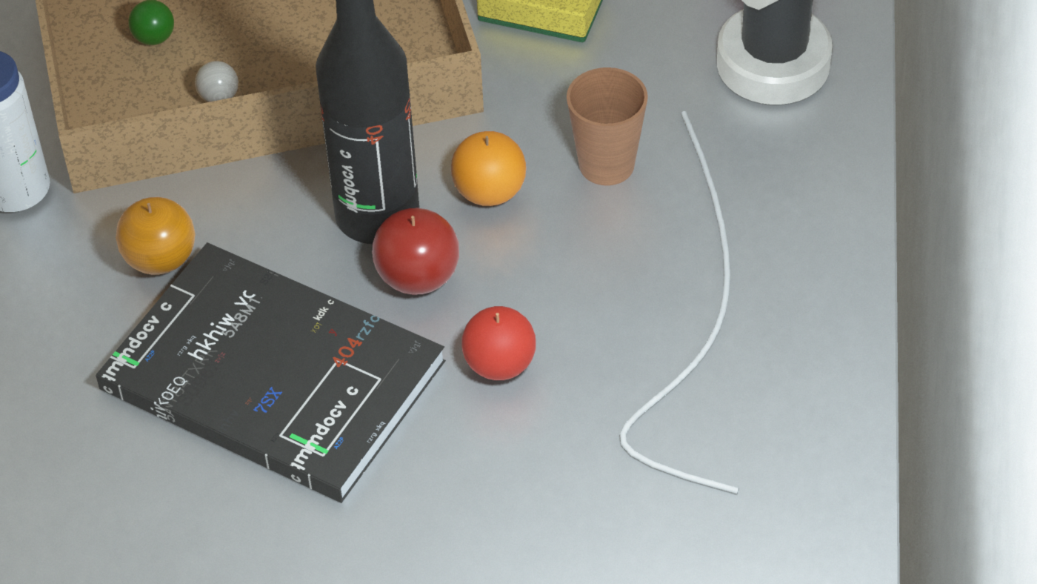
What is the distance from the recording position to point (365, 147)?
2.006 metres

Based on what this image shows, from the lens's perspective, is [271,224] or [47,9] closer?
[271,224]

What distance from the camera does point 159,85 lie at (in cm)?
223.0

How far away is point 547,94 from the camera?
221.4 cm

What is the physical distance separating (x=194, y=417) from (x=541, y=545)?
1.011 feet

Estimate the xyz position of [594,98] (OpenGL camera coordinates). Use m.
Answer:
(0.068, 0.172, -2.128)

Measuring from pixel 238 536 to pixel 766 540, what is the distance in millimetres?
421

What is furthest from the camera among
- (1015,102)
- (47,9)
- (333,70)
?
(47,9)

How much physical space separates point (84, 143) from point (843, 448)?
2.345ft

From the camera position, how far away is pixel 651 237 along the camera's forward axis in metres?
2.101

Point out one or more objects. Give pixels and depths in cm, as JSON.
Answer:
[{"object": "ball", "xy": [216, 81], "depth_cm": 218.3}, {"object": "cup", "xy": [607, 122], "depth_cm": 215.0}]

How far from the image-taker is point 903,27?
2.928 m

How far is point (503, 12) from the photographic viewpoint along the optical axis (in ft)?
7.406

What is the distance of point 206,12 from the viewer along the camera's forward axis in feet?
7.512

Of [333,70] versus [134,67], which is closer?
[333,70]

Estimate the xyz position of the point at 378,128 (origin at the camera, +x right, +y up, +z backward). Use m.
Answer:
(-0.117, 0.136, -1.992)

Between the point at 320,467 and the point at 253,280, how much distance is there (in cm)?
20.8

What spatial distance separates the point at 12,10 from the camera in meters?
2.303
